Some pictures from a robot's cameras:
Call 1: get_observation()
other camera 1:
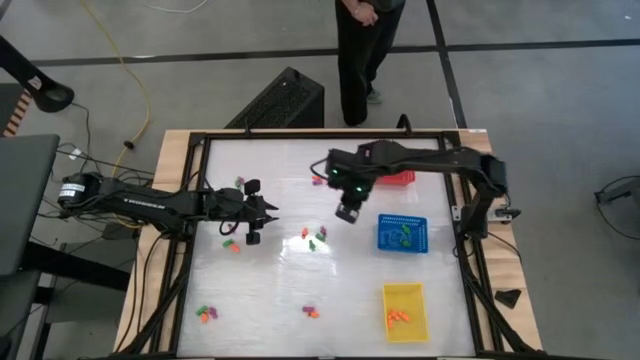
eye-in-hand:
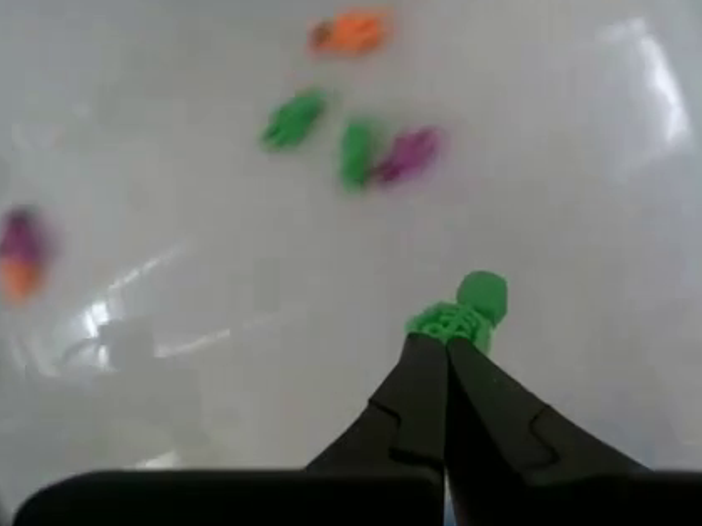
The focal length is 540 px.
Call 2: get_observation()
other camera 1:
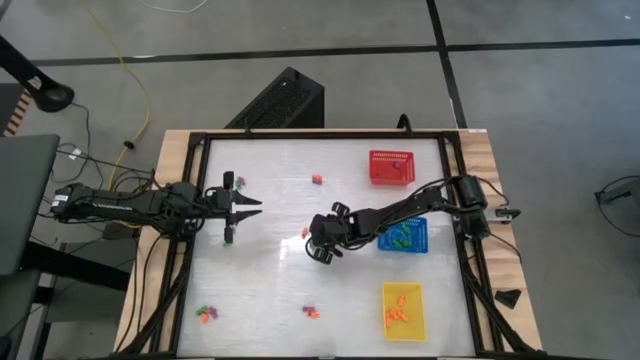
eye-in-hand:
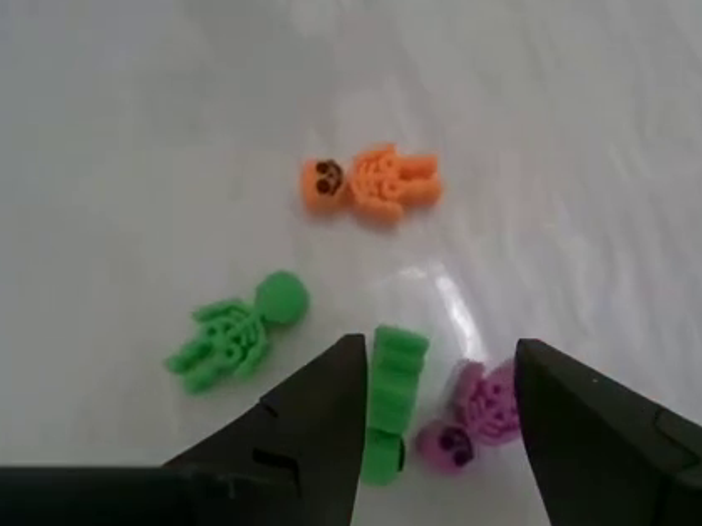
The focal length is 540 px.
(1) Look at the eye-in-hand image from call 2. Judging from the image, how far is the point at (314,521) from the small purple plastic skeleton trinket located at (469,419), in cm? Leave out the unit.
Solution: 5.8
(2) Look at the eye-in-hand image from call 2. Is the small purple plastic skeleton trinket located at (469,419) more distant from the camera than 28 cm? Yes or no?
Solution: no
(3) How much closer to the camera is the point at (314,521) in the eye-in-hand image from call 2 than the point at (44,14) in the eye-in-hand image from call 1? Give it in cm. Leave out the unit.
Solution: 25.3
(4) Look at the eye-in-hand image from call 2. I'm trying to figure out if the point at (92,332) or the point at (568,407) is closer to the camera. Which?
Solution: point at (568,407)
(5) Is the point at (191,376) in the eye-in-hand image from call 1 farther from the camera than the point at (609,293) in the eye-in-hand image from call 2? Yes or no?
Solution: yes
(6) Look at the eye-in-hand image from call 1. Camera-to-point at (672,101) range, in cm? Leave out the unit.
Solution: 20.5
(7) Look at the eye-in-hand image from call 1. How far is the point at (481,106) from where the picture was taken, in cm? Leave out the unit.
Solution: 23.4
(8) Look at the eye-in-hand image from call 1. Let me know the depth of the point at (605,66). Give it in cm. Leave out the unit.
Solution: 21.4
